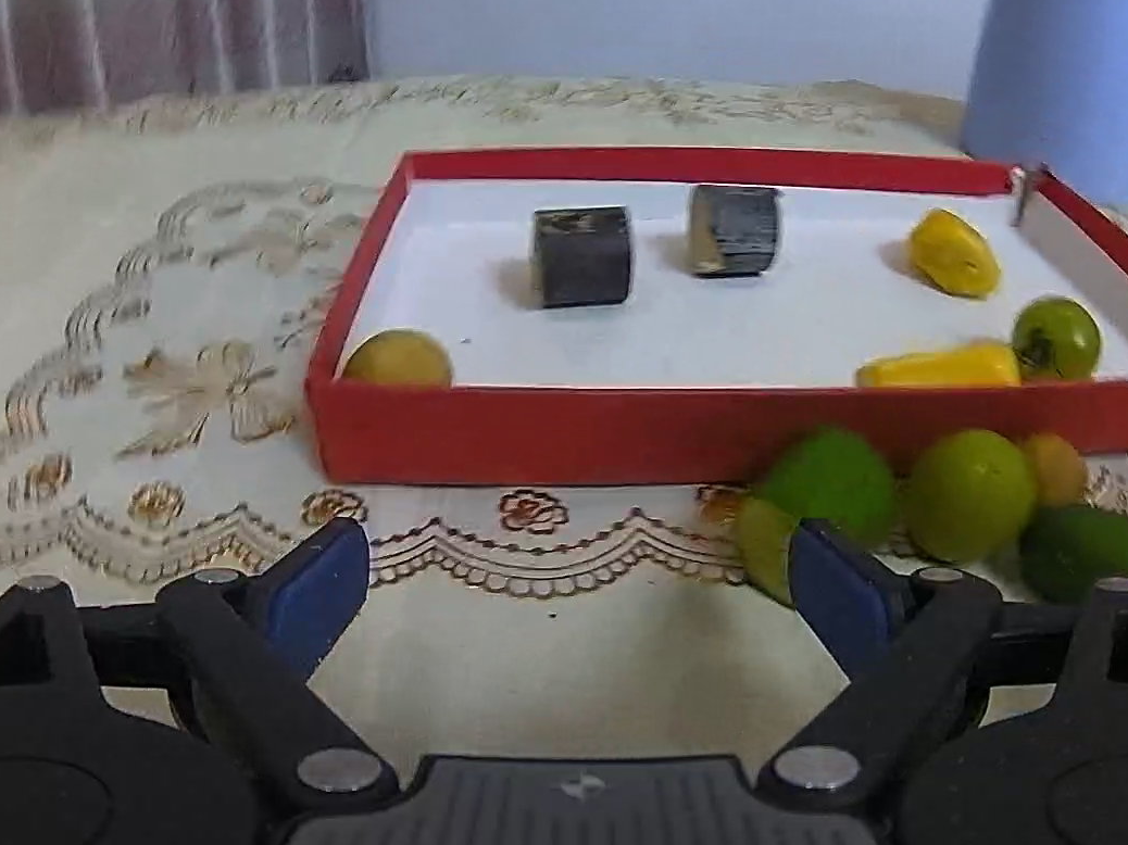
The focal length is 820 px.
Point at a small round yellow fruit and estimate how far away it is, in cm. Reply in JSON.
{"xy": [397, 355], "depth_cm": 22.4}
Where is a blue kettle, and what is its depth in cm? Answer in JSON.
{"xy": [1078, 91], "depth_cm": 44.2}
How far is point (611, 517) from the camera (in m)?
0.212
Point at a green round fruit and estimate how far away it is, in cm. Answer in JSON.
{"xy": [969, 493], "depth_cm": 18.1}
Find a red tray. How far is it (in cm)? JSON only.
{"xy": [492, 429], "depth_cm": 20.7}
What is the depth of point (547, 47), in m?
1.258
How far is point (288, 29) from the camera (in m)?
1.193
